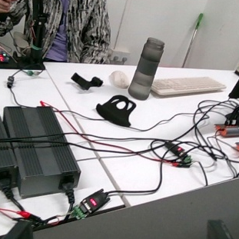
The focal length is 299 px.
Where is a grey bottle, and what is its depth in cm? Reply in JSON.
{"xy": [146, 67], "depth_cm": 102.4}
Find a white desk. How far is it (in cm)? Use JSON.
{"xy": [122, 163], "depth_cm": 76.9}
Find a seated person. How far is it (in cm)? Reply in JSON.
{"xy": [64, 4], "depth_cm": 147.8}
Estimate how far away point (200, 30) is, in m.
2.73
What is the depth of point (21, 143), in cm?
63.0
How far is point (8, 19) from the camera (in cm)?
126.6
